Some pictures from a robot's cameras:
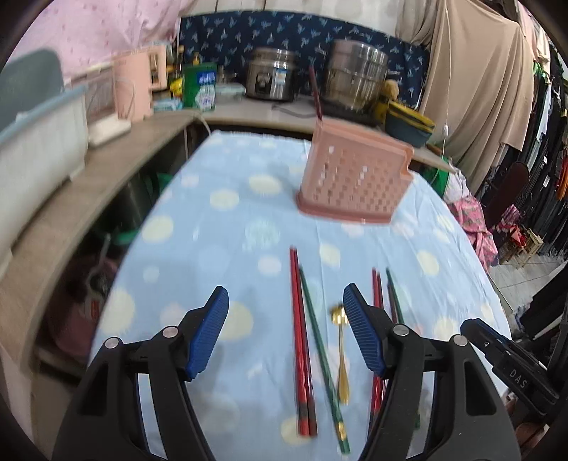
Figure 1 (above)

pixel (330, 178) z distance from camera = 313mm
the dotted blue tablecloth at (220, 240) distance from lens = 289mm
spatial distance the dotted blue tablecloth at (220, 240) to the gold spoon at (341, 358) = 213mm
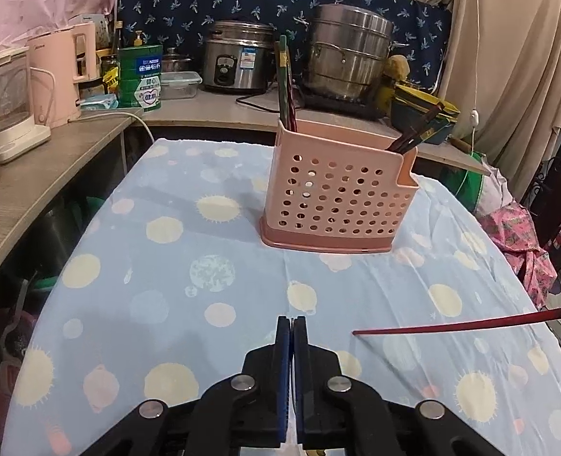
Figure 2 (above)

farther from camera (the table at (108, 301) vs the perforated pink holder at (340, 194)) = the perforated pink holder
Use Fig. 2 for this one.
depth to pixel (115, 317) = 249mm
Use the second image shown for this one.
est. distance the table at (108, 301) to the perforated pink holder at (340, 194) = 278mm
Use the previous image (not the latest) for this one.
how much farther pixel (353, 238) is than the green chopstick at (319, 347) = 128mm
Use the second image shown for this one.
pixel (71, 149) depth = 434mm
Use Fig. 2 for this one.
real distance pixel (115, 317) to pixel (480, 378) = 391mm
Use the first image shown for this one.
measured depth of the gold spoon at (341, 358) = 202mm
